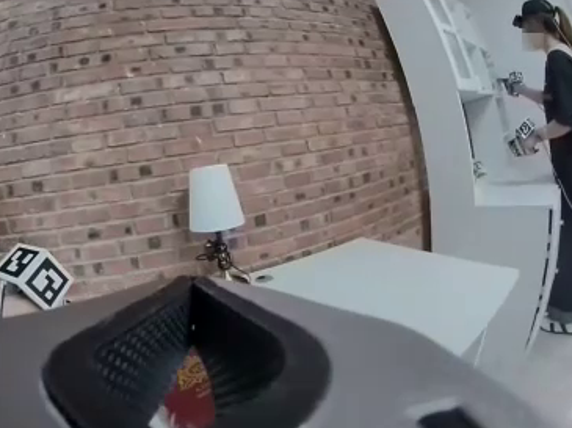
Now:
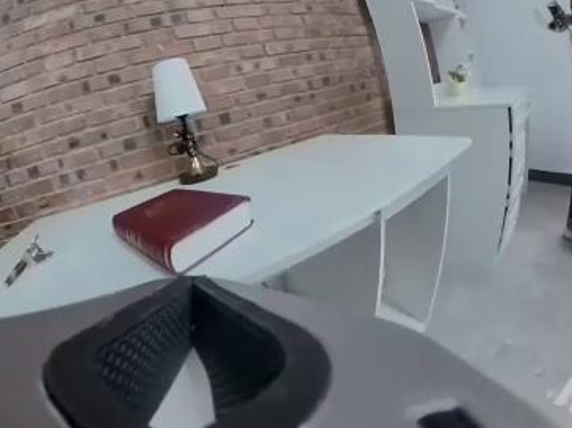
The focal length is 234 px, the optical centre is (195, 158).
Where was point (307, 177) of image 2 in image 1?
hidden
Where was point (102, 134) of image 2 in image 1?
[126, 228]
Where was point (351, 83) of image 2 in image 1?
[391, 178]
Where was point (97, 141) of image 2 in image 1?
[120, 236]
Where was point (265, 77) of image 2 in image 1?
[306, 176]
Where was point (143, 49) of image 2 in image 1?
[180, 140]
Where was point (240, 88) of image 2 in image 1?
[279, 188]
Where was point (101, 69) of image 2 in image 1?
[132, 158]
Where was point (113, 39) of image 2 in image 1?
[149, 127]
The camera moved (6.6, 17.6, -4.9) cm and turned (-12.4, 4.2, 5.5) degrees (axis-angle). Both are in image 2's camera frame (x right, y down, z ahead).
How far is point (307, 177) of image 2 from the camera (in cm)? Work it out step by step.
Match in image 1: hidden, so can't triangulate
Estimated depth ≈ 51.0 cm
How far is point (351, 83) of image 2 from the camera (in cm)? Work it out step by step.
Match in image 1: (391, 178)
Lens distortion: too large to triangulate
Estimated depth ≈ 101.2 cm
